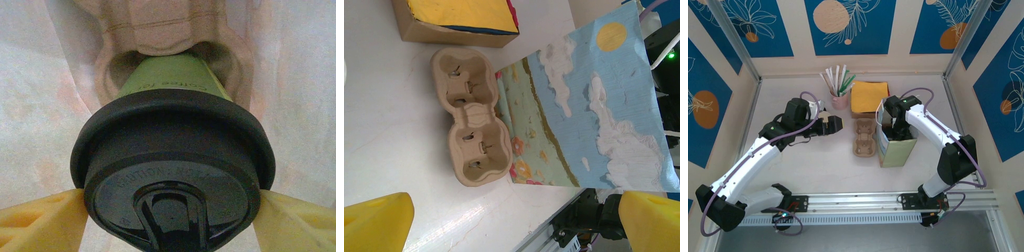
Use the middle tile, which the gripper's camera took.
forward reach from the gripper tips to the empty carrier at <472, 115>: 21.8 centimetres
